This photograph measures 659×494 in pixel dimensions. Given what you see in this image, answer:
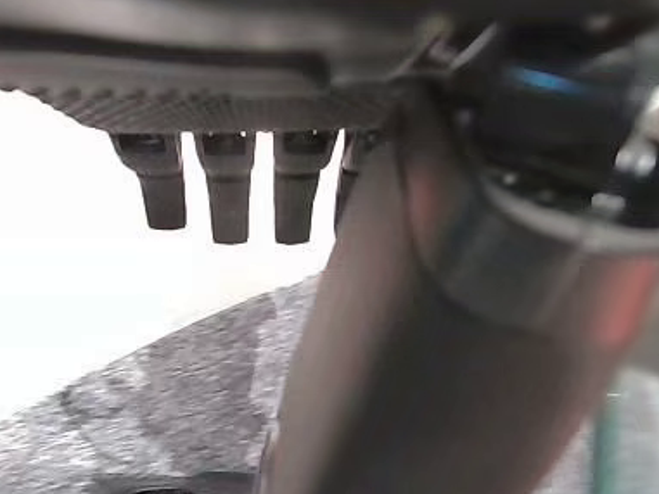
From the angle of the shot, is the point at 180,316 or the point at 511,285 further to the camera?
the point at 180,316

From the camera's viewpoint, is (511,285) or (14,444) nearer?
(511,285)

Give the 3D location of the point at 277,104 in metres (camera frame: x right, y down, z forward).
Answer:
(-0.007, -0.019, 0.071)

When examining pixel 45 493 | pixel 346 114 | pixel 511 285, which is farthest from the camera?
pixel 45 493

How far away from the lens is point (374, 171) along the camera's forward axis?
62mm

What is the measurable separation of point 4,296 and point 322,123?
1.586 ft

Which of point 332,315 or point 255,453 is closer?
point 332,315

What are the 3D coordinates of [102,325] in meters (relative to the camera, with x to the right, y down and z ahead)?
(-0.210, 0.073, 0.466)

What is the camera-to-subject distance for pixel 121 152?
0.386ft

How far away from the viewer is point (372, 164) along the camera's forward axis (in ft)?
0.208

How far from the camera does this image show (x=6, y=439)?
0.415 m

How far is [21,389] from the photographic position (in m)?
0.432

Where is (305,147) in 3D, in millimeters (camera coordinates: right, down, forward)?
(-6, -23, 124)

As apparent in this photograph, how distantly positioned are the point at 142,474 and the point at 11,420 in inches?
4.81

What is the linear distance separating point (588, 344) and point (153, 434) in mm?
460

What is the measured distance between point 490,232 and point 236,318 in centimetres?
46.5

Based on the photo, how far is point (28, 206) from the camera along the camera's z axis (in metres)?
0.489

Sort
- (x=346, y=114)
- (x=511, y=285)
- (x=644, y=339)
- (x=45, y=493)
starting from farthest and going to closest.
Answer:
(x=45, y=493), (x=644, y=339), (x=346, y=114), (x=511, y=285)

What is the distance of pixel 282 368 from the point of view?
1.604ft

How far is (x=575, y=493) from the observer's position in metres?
0.517

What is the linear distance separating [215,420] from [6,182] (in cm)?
31.2

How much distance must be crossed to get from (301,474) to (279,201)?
0.330 feet

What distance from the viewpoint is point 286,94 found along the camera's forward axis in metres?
0.066
